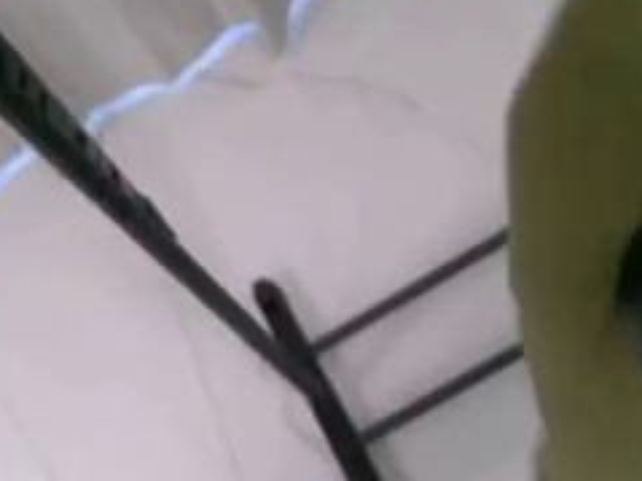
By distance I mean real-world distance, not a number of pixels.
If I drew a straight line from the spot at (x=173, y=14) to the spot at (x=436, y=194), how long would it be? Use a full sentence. A string stretched from the spot at (x=173, y=14) to the spot at (x=436, y=194) would measure 0.51 meters.
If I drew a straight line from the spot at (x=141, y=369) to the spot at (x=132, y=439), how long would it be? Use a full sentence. A string stretched from the spot at (x=141, y=369) to the spot at (x=132, y=439) would measure 0.10 meters.
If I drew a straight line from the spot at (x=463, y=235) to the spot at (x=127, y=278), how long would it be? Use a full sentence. A string stretched from the spot at (x=463, y=235) to the spot at (x=127, y=278) would measure 0.50 meters.
